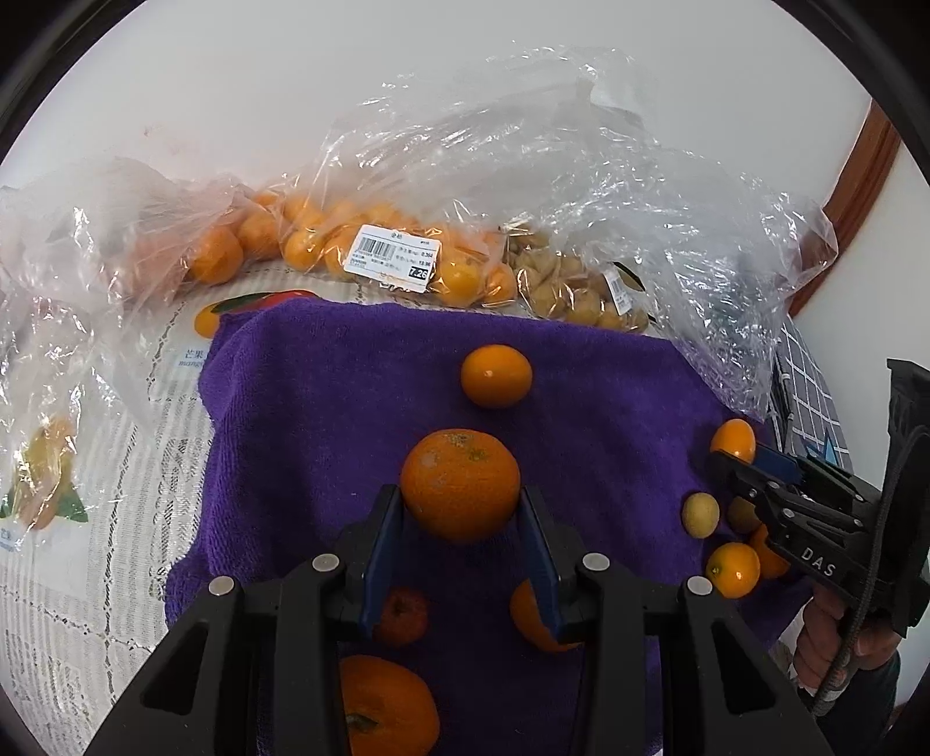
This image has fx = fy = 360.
breadth of the fruit at (460, 478):
4 cm.
distance between the fruit at (460, 478) and the purple towel at (318, 395):
8 cm.
the fruit at (460, 478) depth estimate:
10 cm.
the purple towel depth from viewpoint:
15 cm.
